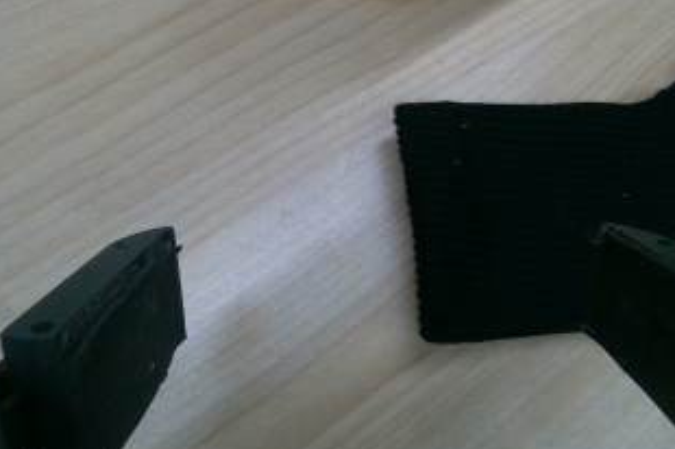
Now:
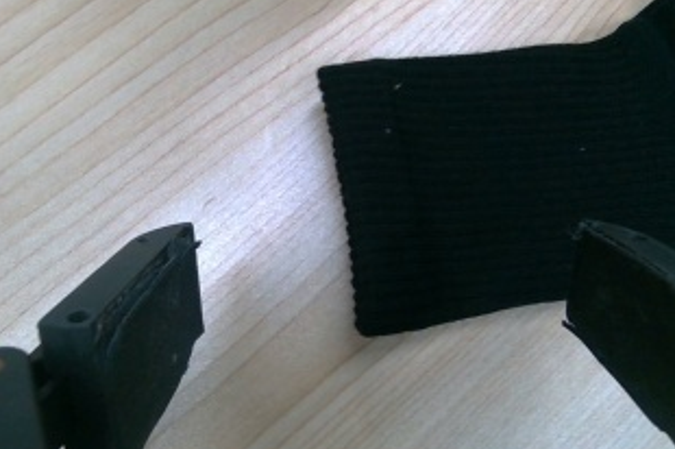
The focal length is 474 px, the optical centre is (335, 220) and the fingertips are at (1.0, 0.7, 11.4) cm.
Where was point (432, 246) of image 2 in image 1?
[491, 267]
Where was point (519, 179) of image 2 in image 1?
[569, 216]
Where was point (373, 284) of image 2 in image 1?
[439, 295]
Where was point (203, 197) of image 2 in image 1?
[281, 209]
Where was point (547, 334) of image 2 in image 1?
[590, 363]
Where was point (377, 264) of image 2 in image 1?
[444, 278]
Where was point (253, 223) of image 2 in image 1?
[325, 236]
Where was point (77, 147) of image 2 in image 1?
[173, 155]
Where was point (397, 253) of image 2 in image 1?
[459, 271]
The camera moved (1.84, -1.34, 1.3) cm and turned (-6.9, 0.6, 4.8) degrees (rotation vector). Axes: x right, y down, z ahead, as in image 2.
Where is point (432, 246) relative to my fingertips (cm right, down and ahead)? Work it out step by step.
In image 1: (491, 267)
Lens distortion: small
Without the rotation = (491, 267) rotated by (6.9, -0.6, -4.8) degrees = (486, 197)
Disparity in x = 486 − 432 = 54 px
Pixels from centre = 486 − 335 = 151 px
Depth = (focal length × move right − pixels from centre × move ahead) ÷ disparity = (474 × 1.84 − 151 × 1.3) ÷ 54 = (872.16 − 196.3) ÷ 54 = 675.86 ÷ 54 = 12.5 cm
Right of the camera = (x − centre x) × depth ÷ focal length = (432 − 335) × 12.5 ÷ 474 = 2.6 cm
Down from the camera = (y − centre y) × depth ÷ focal length = (246 − 220) × 12.5 ÷ 474 = 0.7 cm
Offset = (right, down, depth) − fingertips = (2.6, 0.7, 12.5) − (1.0, 0.7, 11.4) = (1.6, 0.0, 1.1) cm
Between the fingers? maybe
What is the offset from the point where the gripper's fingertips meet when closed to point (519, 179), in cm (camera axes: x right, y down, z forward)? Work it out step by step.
In image 1: (569, 216)
Lens distortion: small
Without the rotation = (569, 216) rotated by (6.9, -0.6, -4.8) degrees = (562, 139)
Disparity in x = 562 − 519 = 43 px
Pixels from centre = 562 − 335 = 227 px
Depth = (focal length × move right − pixels from centre × move ahead) ÷ disparity = (474 × 1.84 − 227 × 1.3) ÷ 43 = (872.16 − 295.1) ÷ 43 = 577.06 ÷ 43 = 13.4 cm
Right of the camera = (x − centre x) × depth ÷ focal length = (519 − 335) × 13.4 ÷ 474 = 5.2 cm
Down from the camera = (y − centre y) × depth ÷ focal length = (179 − 220) × 13.4 ÷ 474 = -1.2 cm
Offset = (right, down, depth) − fingertips = (5.2, -1.2, 13.4) − (1.0, 0.7, 11.4) = (4.2, -1.9, 2.0) cm
Between the fingers? no
